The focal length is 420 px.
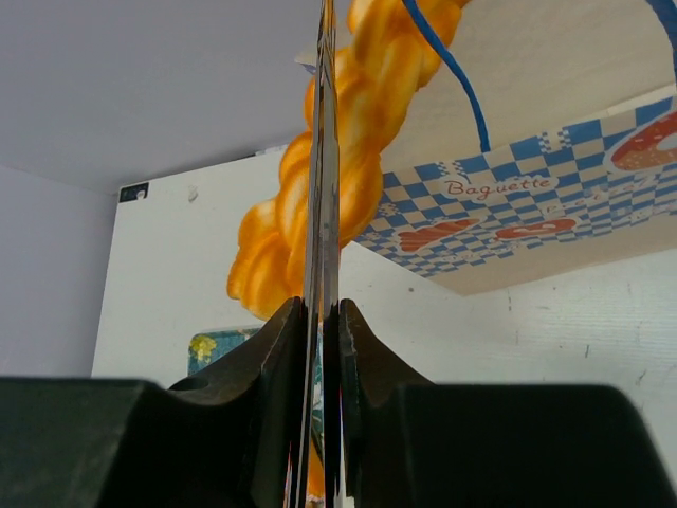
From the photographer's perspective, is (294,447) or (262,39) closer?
(294,447)

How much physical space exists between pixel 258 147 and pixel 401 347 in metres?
0.409

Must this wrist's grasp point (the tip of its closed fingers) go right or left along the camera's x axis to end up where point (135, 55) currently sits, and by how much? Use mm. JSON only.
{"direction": "left", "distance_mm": 226}

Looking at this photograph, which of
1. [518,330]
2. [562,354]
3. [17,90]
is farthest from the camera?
[17,90]

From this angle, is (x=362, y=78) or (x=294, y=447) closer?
(x=294, y=447)

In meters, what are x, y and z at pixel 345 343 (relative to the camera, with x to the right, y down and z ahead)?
(0.002, 0.020, 0.100)

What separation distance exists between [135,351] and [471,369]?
634 mm

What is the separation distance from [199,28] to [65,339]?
74.3 centimetres

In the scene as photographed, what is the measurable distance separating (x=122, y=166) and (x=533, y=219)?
2.571 feet

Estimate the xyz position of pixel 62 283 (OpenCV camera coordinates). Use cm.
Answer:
(-58.6, 4.9, 87.0)

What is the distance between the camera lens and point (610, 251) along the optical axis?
0.353 metres

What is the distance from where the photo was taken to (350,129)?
0.668 ft

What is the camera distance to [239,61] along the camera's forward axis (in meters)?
0.469

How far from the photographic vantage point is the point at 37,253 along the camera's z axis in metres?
0.833

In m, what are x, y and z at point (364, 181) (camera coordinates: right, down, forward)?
(0.013, -0.039, 0.205)

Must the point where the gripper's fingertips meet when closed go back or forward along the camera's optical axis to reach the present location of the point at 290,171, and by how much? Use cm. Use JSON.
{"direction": "forward", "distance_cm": 7.1}

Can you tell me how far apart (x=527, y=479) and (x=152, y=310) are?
2.742 feet

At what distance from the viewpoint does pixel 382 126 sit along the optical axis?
8.12 inches

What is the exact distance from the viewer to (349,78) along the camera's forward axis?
0.210 metres

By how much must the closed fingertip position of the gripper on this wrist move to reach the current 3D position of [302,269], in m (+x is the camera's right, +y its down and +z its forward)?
(-0.012, -0.012, 0.058)

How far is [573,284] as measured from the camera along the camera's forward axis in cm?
40.5

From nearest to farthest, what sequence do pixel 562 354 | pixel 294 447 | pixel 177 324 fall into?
pixel 294 447 < pixel 562 354 < pixel 177 324

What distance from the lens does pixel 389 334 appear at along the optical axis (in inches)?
19.84

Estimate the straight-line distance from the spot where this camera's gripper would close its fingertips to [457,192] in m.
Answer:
0.112

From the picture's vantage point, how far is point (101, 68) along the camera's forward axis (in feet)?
1.622

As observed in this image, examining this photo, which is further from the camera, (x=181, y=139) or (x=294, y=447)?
(x=181, y=139)

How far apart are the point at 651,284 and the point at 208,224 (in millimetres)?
630
